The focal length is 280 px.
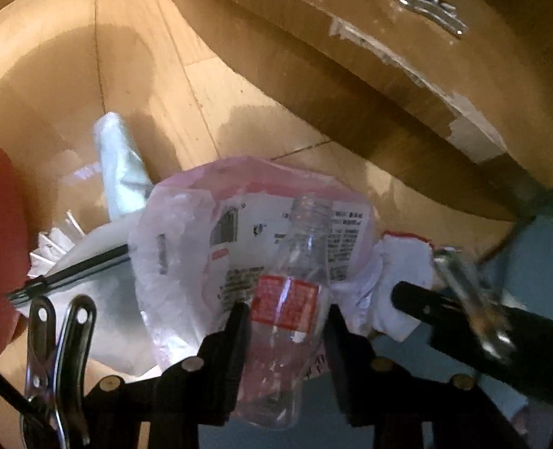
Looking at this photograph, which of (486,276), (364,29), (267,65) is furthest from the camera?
(486,276)

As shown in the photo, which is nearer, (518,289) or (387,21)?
(387,21)

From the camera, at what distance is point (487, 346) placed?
78 millimetres

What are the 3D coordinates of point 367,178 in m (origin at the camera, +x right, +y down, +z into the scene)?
(0.075, -0.038, 0.220)

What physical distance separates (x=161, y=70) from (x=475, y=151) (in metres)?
0.249

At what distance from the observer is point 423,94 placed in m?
0.110

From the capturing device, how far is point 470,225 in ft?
0.762

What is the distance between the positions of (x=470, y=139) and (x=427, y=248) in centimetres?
9.9

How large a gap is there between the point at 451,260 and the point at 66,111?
1.001ft

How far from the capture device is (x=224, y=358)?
0.081m

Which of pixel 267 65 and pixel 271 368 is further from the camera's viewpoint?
pixel 267 65

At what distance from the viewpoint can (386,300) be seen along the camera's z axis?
18.0 cm

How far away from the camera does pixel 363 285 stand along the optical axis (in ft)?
0.592

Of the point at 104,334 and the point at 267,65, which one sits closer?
the point at 104,334

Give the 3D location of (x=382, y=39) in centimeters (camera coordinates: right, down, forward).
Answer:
(4.7, -8.5, 10.0)

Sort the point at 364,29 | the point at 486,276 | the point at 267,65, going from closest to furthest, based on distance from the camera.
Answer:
the point at 364,29 → the point at 267,65 → the point at 486,276

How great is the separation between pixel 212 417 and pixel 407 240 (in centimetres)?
18.0

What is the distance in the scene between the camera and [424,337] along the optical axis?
7.61 inches

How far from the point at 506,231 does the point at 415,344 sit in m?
0.185

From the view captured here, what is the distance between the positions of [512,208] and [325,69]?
0.191 metres

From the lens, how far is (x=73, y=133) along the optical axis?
0.610 ft

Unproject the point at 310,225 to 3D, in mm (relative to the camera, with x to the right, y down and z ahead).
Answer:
(15, 0, 118)

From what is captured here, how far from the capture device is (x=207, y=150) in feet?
0.664
